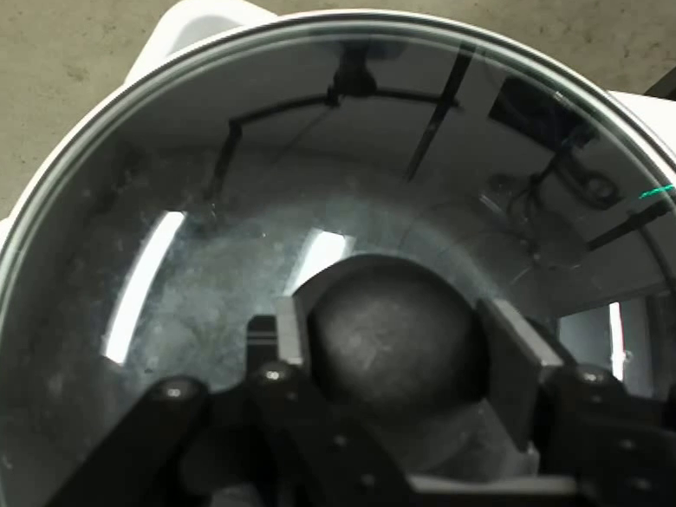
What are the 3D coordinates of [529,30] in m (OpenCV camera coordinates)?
(0.358, -0.422, 1.263)

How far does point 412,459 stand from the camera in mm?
161

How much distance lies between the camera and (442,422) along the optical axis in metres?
0.16

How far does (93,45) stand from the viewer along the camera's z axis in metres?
1.14

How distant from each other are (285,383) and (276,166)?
13.1 cm

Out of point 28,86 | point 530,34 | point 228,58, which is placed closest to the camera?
point 228,58

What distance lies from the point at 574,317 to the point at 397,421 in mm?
111

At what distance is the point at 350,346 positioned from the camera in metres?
0.16

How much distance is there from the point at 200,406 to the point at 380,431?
2.33 inches

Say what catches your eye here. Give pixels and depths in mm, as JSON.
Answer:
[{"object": "dark round knob", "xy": [392, 339], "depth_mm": 161}]

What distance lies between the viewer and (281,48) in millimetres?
222

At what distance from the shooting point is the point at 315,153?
0.24 metres

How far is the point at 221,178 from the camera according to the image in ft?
0.77

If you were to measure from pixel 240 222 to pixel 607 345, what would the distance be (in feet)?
0.45

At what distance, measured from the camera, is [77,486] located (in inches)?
3.51

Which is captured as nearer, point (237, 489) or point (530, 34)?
point (237, 489)

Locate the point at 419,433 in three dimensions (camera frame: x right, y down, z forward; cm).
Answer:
(2.0, 4.5, 15.9)

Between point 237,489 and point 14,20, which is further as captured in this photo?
point 14,20
